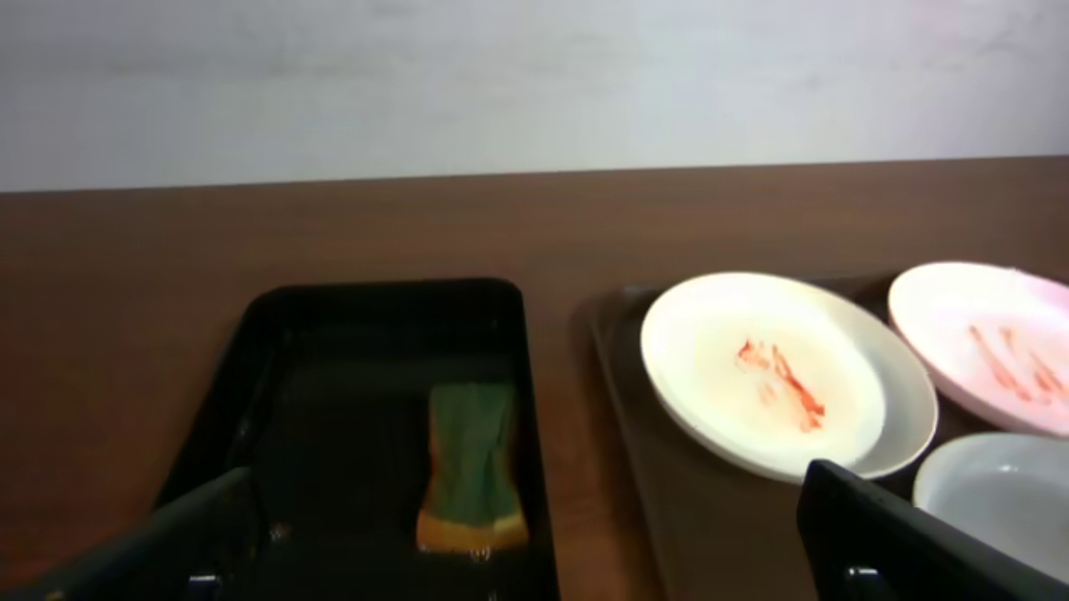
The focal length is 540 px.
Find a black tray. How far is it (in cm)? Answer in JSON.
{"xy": [343, 351], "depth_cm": 38.8}
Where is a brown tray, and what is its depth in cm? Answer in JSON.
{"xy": [729, 553], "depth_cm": 28.3}
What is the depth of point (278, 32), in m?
0.499
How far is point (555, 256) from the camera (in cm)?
49.2
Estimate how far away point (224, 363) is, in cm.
33.0
